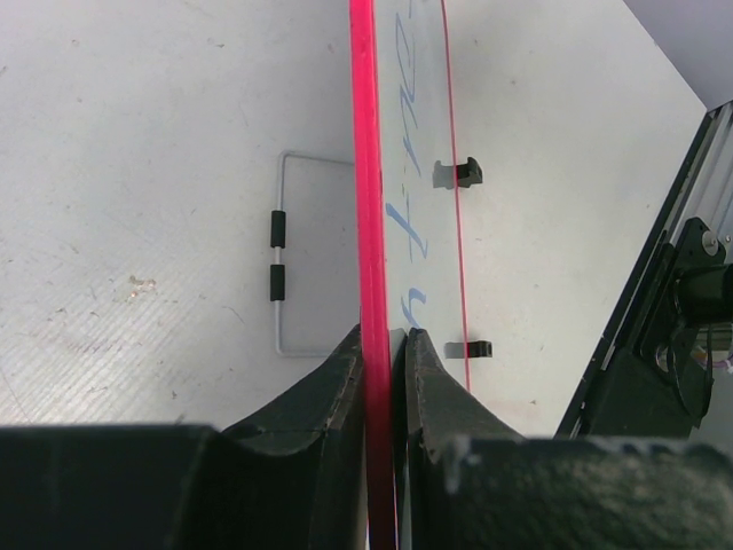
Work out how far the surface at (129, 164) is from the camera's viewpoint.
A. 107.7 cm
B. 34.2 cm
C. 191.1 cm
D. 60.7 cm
B
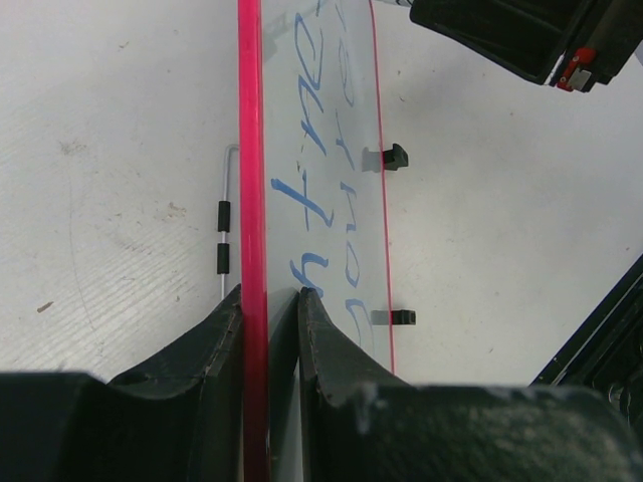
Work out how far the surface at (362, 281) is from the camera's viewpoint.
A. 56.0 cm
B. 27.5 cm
B
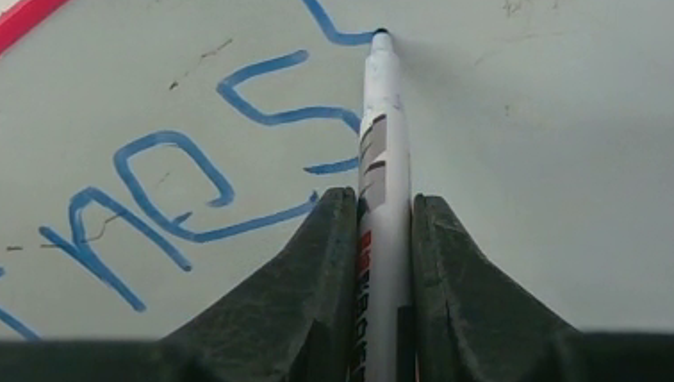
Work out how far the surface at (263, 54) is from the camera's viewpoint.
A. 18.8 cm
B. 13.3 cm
A
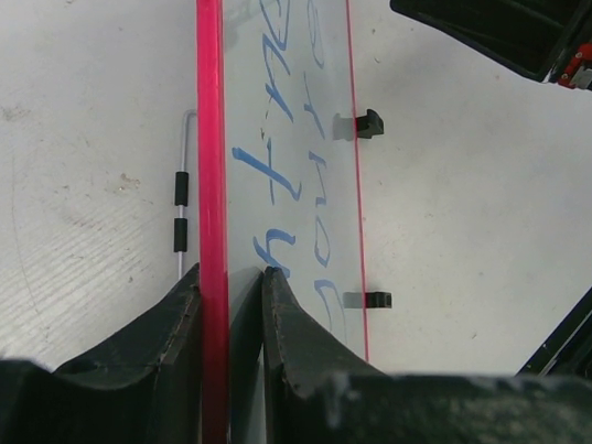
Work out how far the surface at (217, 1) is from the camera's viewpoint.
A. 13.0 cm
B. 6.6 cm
A
